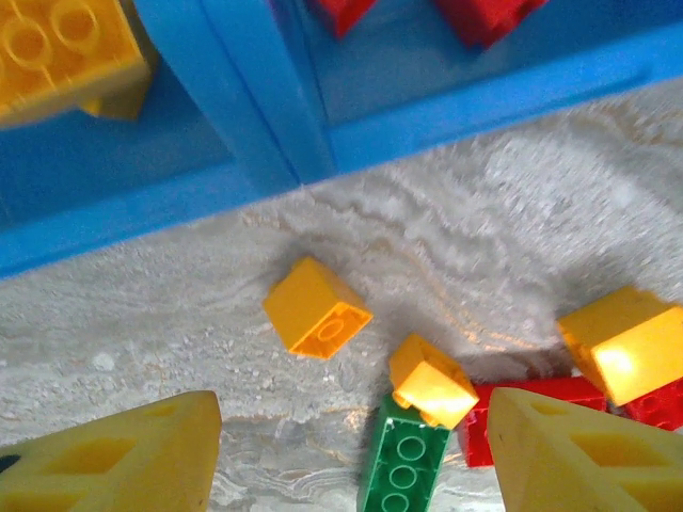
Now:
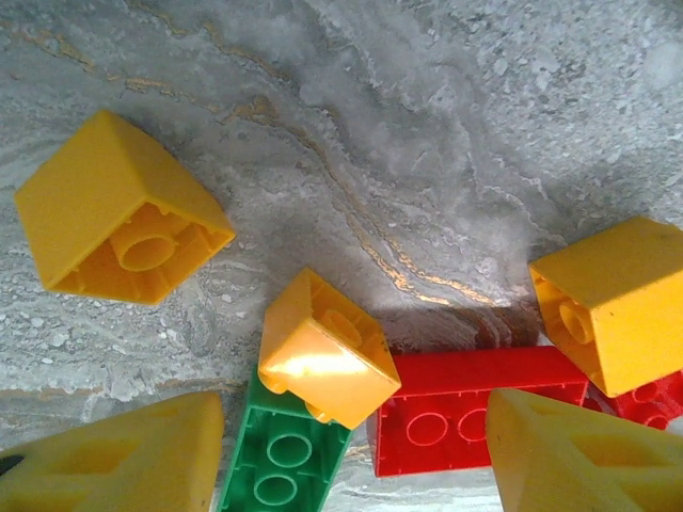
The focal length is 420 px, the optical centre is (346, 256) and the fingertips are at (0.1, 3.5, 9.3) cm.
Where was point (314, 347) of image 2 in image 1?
[426, 376]
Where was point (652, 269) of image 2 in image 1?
[639, 316]
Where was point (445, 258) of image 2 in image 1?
[499, 321]
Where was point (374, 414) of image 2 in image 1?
[463, 423]
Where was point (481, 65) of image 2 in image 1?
[508, 207]
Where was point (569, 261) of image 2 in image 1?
[582, 317]
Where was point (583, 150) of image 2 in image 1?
[580, 248]
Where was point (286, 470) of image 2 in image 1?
[409, 463]
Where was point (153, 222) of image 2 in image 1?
[336, 313]
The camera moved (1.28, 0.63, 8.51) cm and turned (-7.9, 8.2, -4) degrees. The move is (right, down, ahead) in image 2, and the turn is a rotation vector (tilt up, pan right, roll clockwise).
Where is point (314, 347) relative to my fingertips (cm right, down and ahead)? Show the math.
Same point in image 1: (426, 376)
Lens distortion: small
Corrected for the turn = (426, 376) rotated by (7.9, -8.2, 4) degrees = (357, 317)
Parallax in x = 357 − 314 = 43 px
Pixels from centre = 357 − 346 = 11 px
Depth = (focal length × move right − pixels from centre × move ahead) / parallax = (420 × 1.28 − 11 × 8.51) / 43 = (537.6 − 93.61) / 43 = 443.99 / 43 = 10.3 cm
Right of the camera = (x − centre x) × depth / focal length = (314 − 346) × 10.3 / 420 = -0.8 cm
Down from the camera = (y − centre y) × depth / focal length = (347 − 256) × 10.3 / 420 = 2.2 cm
Offset = (right, down, depth) − fingertips = (-0.8, 2.2, 10.3) − (0.1, 3.5, 9.3) = (-0.9, -1.3, 1.0) cm
Is that point where the fingertips would close? maybe
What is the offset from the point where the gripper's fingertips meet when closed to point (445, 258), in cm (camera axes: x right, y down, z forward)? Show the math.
Same point in image 1: (499, 321)
Lens distortion: small, but the shift is too small to rely on once the turn is undone
Depth by eye ≈ 13.0 cm
Right of the camera = (x − centre x) × depth / focal length = (445 − 346) × 13.0 / 420 = 3.1 cm
Down from the camera = (y − centre y) × depth / focal length = (258 − 256) × 13.0 / 420 = 0.1 cm
Offset = (right, down, depth) − fingertips = (3.1, 0.1, 13.0) − (0.1, 3.5, 9.3) = (3.0, -3.4, 3.7) cm
Is that point where the fingertips would close? no
